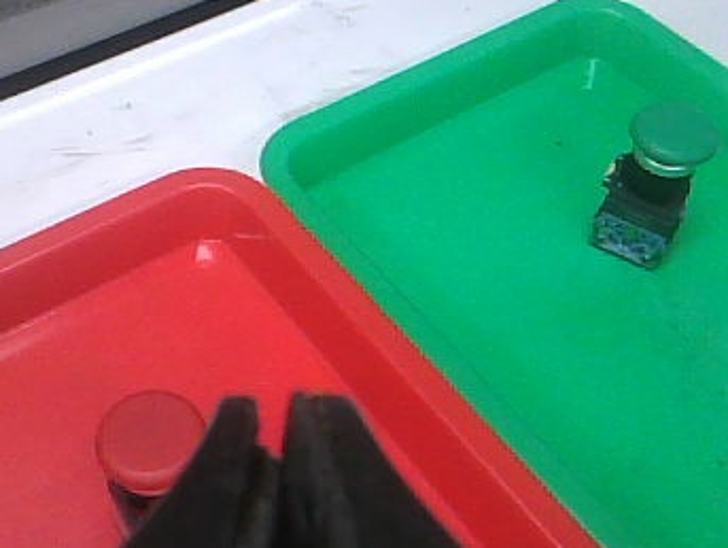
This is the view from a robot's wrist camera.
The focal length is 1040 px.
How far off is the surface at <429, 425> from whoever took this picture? 42.2 cm
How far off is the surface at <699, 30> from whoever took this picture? 65.2 cm
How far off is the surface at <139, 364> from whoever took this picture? 45.5 cm
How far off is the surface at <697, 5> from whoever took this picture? 66.8 cm
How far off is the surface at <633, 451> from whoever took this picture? 45.0 cm
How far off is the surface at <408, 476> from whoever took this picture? 42.9 cm
